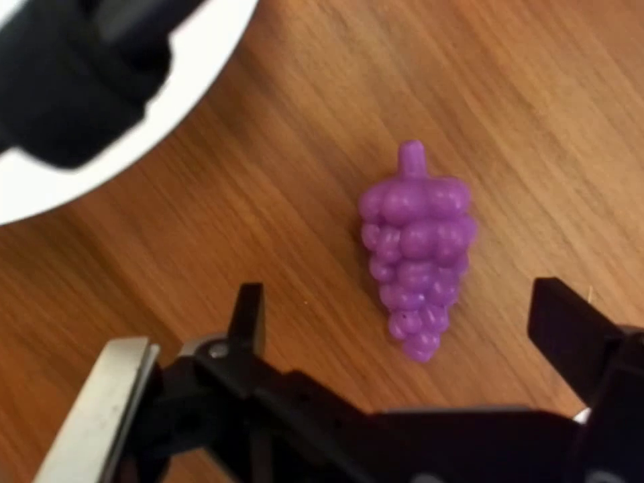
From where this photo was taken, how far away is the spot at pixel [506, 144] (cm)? From the viewpoint of this photo, the spot at pixel [506, 144] is 20.8cm away.
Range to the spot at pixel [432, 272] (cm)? Measured from the camera, the spot at pixel [432, 272] is 17.9cm away.
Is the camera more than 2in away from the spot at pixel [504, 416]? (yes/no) yes
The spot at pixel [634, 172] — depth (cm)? Along the camera's viewing axis, the spot at pixel [634, 172] is 20.8cm out.
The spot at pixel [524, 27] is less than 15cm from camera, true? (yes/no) no
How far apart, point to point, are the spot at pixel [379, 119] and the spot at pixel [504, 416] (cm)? From the spot at pixel [379, 119] to the spot at pixel [504, 416] it is 14.2cm.
